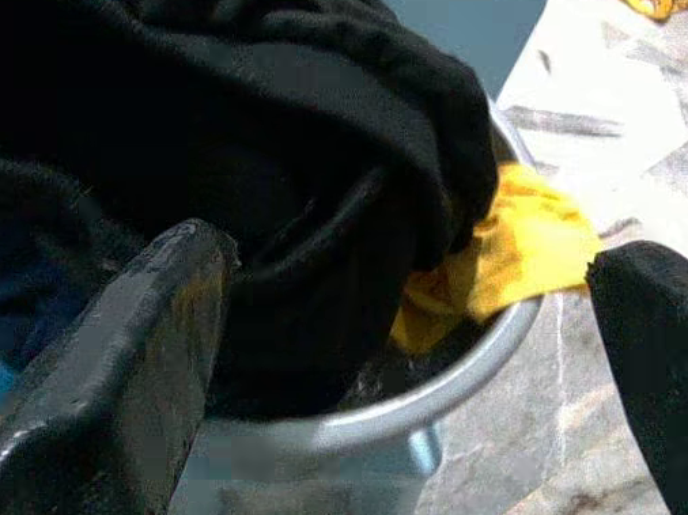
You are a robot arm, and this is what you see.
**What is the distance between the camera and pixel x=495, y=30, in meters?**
The camera is 0.460 meters from pixel x=495, y=30.

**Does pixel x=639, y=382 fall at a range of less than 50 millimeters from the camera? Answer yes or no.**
no

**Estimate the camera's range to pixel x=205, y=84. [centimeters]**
18.1 centimeters or so.

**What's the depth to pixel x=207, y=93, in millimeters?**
The camera is 183 millimeters from pixel x=207, y=93.

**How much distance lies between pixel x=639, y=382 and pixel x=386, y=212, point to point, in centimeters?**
approx 14.6 centimeters

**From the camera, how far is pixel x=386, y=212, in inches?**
Close to 8.8 inches.

